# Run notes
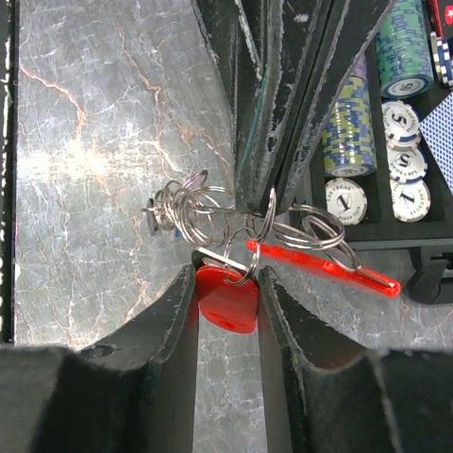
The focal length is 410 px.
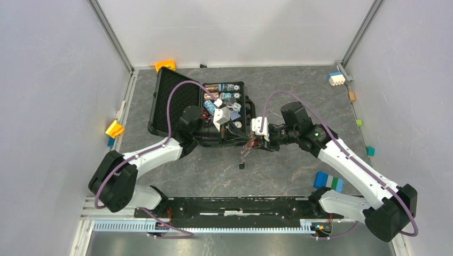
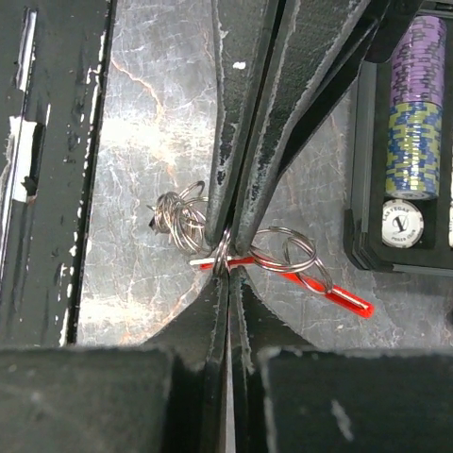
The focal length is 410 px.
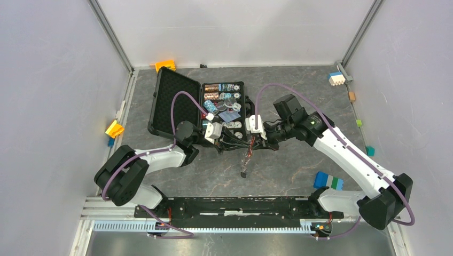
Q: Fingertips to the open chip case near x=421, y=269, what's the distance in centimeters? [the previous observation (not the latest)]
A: 20.6 centimeters
